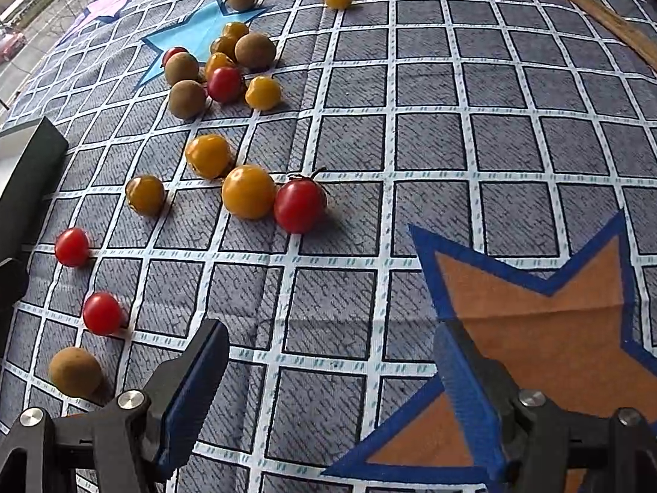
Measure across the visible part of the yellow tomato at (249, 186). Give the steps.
Physical size ≈ 2.4 cm
Opposite edges: (241, 218), (255, 165)
Size in pixels = √((255 - 241)² + (218 - 165)²) = 55 px
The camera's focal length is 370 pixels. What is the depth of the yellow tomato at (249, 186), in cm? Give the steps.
Distance = focal length · physical size / size in pixels = 370 · 2.4 / 55 = 16.1 cm
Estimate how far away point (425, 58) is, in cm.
20.1
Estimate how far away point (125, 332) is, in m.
0.158
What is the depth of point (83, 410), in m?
0.142
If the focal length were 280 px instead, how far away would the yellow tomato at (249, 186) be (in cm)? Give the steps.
Distance = focal length · physical size / size in pixels = 280 · 2.4 / 55 = 12.2 cm
